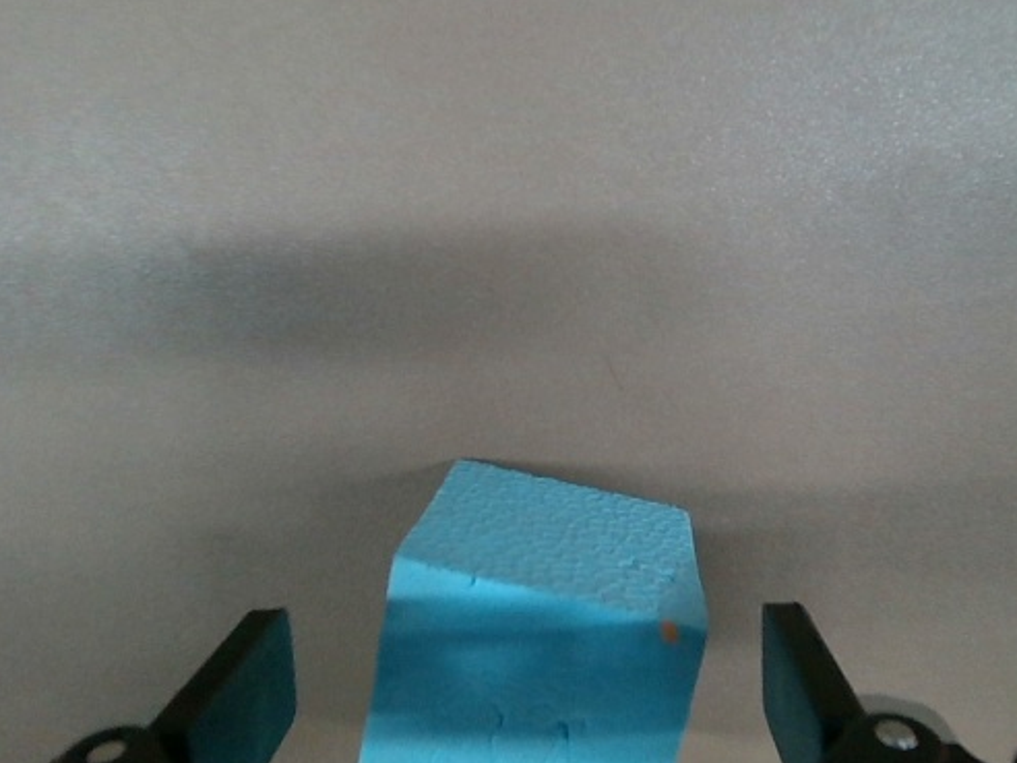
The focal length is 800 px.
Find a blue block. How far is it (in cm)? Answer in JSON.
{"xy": [542, 642], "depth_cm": 14.4}
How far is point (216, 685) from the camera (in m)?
0.120
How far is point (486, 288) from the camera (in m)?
0.195
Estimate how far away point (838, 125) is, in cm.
18.6
